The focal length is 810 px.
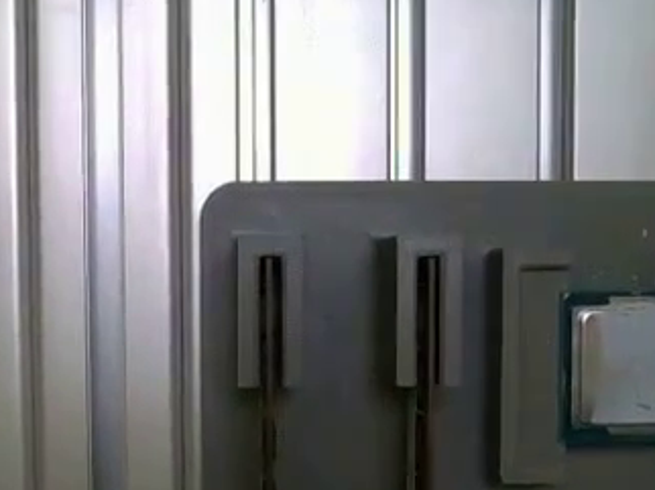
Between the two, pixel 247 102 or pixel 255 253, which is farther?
pixel 247 102

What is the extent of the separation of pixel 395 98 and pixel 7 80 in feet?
0.331

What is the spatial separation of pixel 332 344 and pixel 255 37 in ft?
0.269

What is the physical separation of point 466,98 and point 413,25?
0.92 inches

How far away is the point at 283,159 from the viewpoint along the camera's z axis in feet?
0.695

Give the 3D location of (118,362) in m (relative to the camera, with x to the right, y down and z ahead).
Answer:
(-0.055, 0.031, 0.205)

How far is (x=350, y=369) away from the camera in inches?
8.01

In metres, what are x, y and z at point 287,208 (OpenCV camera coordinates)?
(-0.010, -0.009, 0.204)

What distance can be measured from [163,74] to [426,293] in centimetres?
8.8

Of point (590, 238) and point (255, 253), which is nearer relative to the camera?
point (255, 253)

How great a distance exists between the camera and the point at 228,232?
20.2cm

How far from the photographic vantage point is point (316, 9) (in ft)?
0.707

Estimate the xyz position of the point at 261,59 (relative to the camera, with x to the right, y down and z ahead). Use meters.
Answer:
(-0.018, -0.048, 0.213)

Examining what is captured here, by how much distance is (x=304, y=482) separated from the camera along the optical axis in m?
0.202

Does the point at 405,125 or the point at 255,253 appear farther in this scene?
the point at 405,125

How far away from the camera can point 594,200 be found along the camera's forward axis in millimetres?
214

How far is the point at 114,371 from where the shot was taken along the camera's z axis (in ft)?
0.672

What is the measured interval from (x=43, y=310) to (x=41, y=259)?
13 millimetres

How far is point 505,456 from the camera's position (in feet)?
0.650

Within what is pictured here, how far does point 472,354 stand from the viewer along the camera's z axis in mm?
206

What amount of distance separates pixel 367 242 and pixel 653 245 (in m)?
0.073
